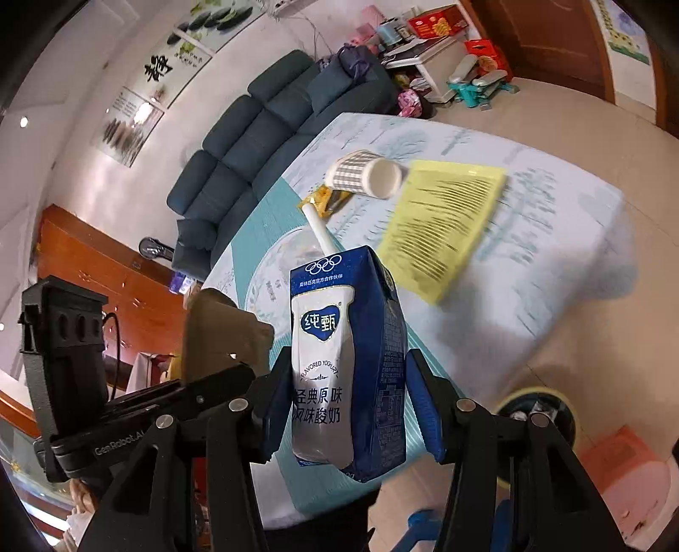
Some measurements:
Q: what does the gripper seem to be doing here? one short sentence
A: It's holding a carton over the table, probably picking it up or moving it.
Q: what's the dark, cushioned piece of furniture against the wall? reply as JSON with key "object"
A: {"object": "sofa"}
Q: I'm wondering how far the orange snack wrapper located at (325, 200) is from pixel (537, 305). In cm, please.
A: 32.8
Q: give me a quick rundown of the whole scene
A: Tilted view of a home living room, with a black gripper in the foreground at a table with a patterned white cloth. There's a sofa and framed pictures along the wall, a reddish-brown wooden cabinet to the left and a brown door at the upper right. The floor is pale tile, with a bin and some colourful plastic items near the table.
